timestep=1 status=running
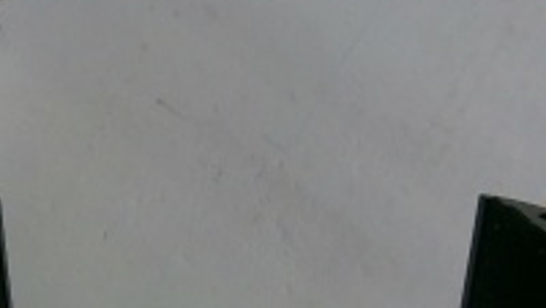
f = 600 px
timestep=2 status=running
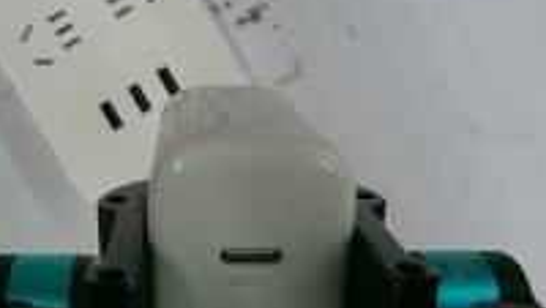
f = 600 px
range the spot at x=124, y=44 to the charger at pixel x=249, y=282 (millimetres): 178
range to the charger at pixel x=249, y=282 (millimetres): 91
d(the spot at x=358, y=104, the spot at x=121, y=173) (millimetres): 118
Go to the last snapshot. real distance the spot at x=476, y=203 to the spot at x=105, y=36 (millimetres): 192
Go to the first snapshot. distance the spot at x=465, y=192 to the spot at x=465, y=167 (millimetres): 12
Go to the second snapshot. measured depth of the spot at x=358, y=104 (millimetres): 293
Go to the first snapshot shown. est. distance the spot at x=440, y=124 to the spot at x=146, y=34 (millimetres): 150
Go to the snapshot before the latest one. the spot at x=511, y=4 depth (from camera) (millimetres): 321
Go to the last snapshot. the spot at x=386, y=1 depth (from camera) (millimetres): 294
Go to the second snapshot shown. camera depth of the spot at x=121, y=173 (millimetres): 247
